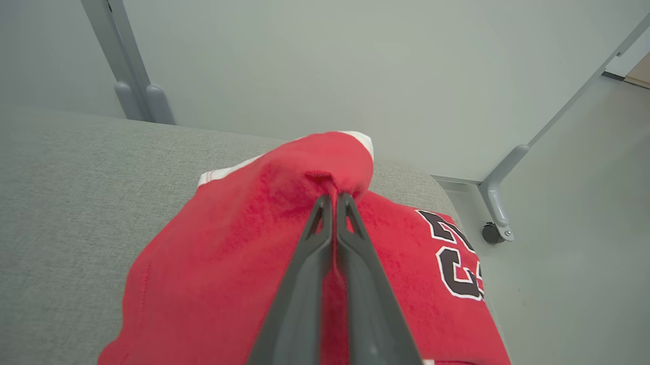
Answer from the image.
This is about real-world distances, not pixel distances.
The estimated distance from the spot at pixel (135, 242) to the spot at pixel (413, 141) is 25 inches.
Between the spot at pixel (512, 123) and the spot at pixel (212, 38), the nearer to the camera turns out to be the spot at pixel (212, 38).
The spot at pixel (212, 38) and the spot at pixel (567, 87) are 31 inches apart.
